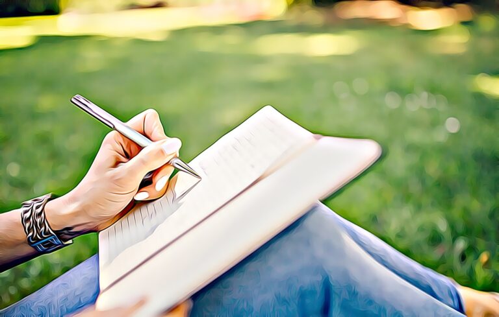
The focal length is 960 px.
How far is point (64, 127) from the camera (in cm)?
88.2
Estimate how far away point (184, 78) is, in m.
0.88
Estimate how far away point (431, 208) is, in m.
0.87
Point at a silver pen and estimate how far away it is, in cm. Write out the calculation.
Location: (127, 133)
Edges: (75, 96), (199, 177)
Size in pixels = √((199 − 75)² + (177 − 96)²) = 148 px
Physical size ≈ 13.3 cm
Depth = focal length × physical size ÷ size in pixels = 960 × 13.3 ÷ 148 = 86.3 cm
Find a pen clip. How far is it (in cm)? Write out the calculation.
Location: (94, 111)
Edges: (73, 96), (115, 124)
Size in pixels = √((115 − 73)² + (124 − 96)²) = 50 px
Physical size ≈ 4.6 cm
Depth = focal length × physical size ÷ size in pixels = 960 × 4.6 ÷ 50 = 88.3 cm
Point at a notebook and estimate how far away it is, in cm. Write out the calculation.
Location: (223, 209)
Edges: (97, 302), (371, 140)
Size in pixels = √((371 − 97)² + (302 − 140)²) = 318 px
Physical size ≈ 26.5 cm
Depth = focal length × physical size ÷ size in pixels = 960 × 26.5 ÷ 318 = 80.0 cm
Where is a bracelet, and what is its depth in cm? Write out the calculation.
Location: (39, 225)
Edges: (29, 199), (50, 251)
Size in pixels = √((50 − 29)² + (251 − 199)²) = 56 px
Physical size ≈ 4.9 cm
Depth = focal length × physical size ÷ size in pixels = 960 × 4.9 ÷ 56 = 84.0 cm
